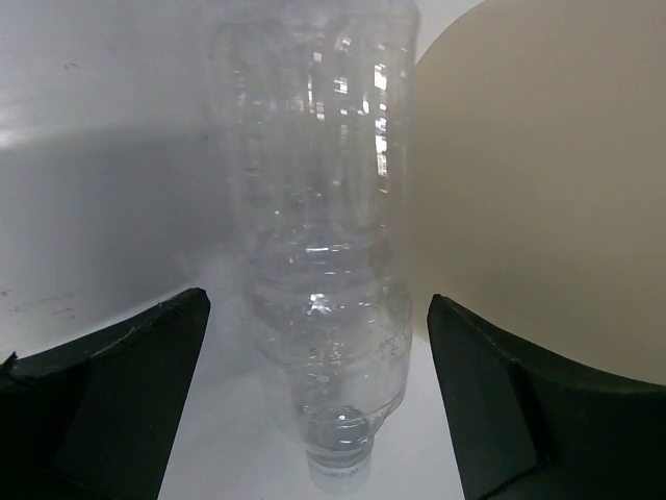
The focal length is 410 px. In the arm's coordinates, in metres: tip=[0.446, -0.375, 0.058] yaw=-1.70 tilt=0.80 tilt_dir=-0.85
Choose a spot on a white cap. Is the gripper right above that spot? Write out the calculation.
White cap: pixel (338, 481)
Where the gripper would land: (280, 275)
Gap right in the image ≈ 0.035 m
Gap up in the image ≈ -0.140 m
Image right, in the arm's axes = (cos(yaw), sin(yaw)) = (cos(-1.70), sin(-1.70)) = (-0.129, -0.992)
Image up, in the arm's axes = (-sin(yaw), cos(yaw)) = (0.992, -0.129)
Move = gap right * image right + gap up * image up = 0.035 * (-0.129, -0.992) + (-0.140) * (0.992, -0.129) = (-0.143, -0.017) m
New position = tip + move = (0.446, -0.375) + (-0.143, -0.017) = (0.303, -0.392) m
Distance to move = sqrt((-0.143)^2 + (-0.017)^2) = 0.144 m
Lined up (within 0.02 m)? 0.144 >= 0.02, so no
